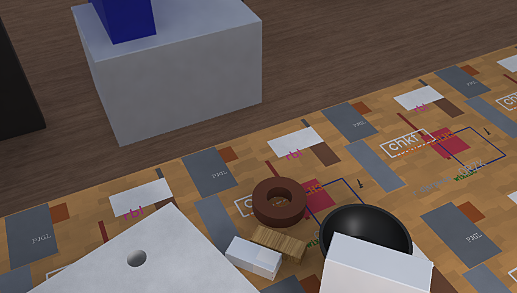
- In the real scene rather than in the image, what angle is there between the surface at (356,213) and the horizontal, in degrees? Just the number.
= 67
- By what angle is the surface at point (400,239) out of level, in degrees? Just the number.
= 66
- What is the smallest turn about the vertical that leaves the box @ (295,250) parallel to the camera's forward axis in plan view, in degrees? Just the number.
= 65
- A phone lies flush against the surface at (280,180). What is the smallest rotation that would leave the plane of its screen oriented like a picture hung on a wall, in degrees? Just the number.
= 90
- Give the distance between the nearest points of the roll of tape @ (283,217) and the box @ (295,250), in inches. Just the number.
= 0.5
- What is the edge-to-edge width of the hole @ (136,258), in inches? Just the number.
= 0.8
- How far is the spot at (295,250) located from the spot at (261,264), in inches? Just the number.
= 1.7
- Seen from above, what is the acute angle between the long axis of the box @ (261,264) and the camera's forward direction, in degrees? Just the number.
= 65
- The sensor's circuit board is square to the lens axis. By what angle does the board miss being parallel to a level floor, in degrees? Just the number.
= 46
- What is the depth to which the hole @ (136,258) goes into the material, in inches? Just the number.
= 0.9
